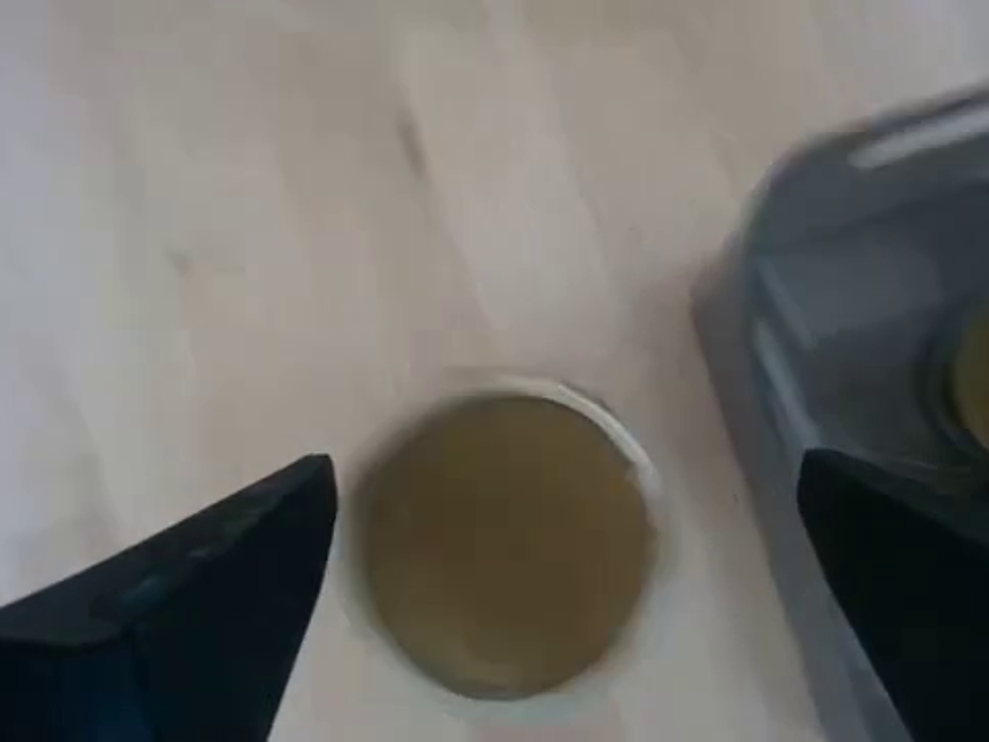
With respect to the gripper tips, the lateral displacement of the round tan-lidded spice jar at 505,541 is 1.1 cm to the left.
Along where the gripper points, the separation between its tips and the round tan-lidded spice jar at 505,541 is 9.1 cm.
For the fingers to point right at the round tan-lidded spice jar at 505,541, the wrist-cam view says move down.
